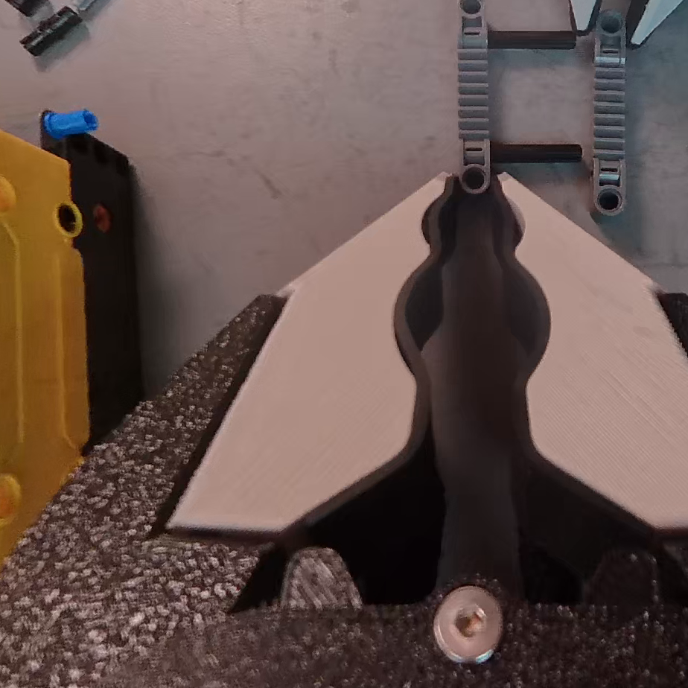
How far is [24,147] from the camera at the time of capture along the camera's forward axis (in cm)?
12.1

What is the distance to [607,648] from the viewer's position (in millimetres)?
52

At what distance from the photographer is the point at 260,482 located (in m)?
0.08

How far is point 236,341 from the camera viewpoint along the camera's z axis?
9.4 centimetres

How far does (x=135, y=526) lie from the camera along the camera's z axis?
0.245 ft

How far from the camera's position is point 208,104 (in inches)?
6.55

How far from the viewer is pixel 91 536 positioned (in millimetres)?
75

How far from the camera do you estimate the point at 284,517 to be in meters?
0.07
